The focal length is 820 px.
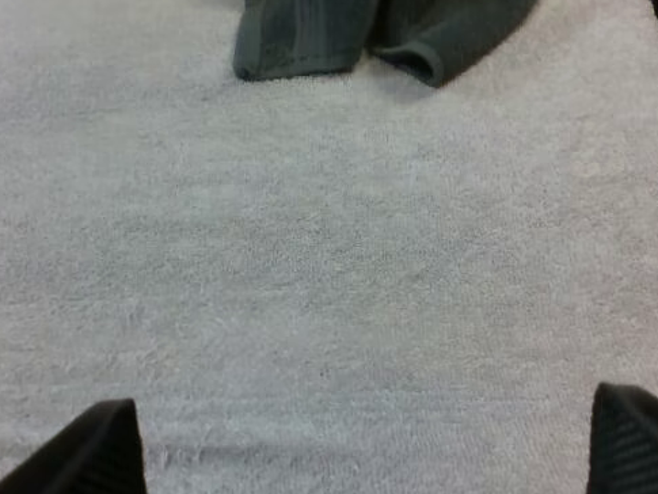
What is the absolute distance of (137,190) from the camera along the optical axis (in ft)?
1.581

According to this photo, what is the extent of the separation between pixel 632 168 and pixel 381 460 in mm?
215

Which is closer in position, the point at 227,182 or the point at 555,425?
the point at 555,425

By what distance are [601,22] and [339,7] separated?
6.53 inches

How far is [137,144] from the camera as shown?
0.510 metres

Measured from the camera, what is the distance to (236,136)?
505mm

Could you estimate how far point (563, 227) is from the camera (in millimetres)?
424

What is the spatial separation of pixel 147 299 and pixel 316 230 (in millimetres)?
96

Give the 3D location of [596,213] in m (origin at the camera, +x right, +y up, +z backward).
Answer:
(0.137, 0.017, -0.427)

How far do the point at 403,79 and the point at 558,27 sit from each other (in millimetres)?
106

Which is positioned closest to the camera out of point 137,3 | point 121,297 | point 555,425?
point 555,425

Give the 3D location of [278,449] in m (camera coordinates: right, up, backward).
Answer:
(-0.022, -0.088, -0.356)

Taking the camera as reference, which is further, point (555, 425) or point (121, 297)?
point (121, 297)

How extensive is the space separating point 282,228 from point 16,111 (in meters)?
0.221

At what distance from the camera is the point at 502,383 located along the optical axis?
366 millimetres

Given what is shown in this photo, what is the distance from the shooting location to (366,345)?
0.388 metres

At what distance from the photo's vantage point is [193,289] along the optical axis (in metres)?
0.425

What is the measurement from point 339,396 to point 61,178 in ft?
0.771

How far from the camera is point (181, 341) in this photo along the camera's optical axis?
40.3 centimetres

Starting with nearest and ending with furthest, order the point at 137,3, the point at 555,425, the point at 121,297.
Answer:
the point at 555,425 → the point at 121,297 → the point at 137,3

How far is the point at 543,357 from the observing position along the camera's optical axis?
373 mm

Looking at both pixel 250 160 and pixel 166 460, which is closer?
pixel 166 460

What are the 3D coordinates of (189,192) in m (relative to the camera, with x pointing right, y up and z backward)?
(-0.080, 0.032, -0.476)
